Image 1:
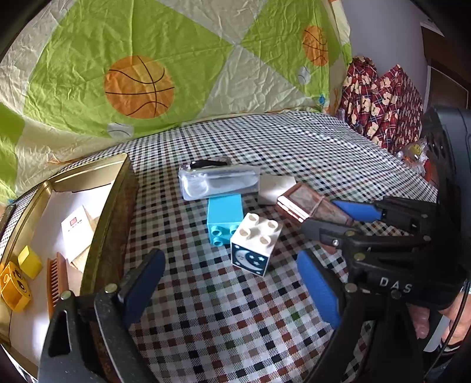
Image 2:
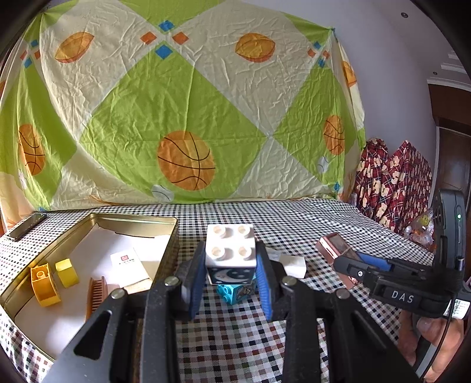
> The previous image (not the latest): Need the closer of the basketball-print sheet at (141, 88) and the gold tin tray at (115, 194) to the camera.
The gold tin tray.
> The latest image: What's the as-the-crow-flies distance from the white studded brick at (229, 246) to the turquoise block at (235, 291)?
11.1 centimeters.
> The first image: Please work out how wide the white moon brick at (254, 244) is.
3.1 centimeters.
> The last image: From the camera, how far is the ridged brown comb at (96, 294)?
14.7 centimeters.
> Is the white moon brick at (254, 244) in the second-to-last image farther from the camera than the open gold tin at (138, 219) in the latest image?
No.
